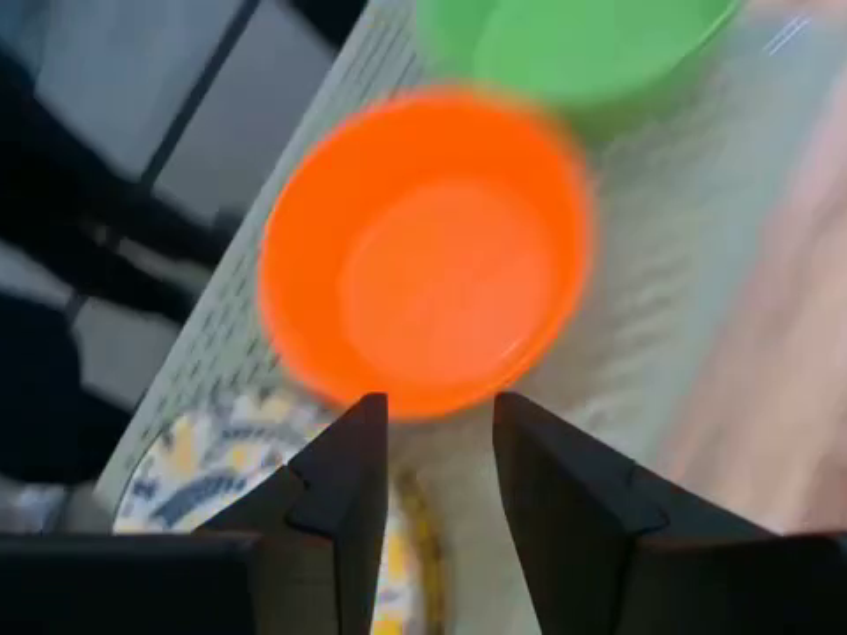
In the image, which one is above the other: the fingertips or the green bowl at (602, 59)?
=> the green bowl at (602, 59)
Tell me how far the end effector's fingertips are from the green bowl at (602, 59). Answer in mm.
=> 191
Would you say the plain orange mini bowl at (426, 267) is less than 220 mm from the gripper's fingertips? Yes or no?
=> yes
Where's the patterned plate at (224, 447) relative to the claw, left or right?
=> left
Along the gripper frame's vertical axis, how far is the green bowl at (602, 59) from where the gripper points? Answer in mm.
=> 78 up
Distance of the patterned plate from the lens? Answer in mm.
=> 209
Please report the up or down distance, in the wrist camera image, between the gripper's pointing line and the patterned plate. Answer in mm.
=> 59 down
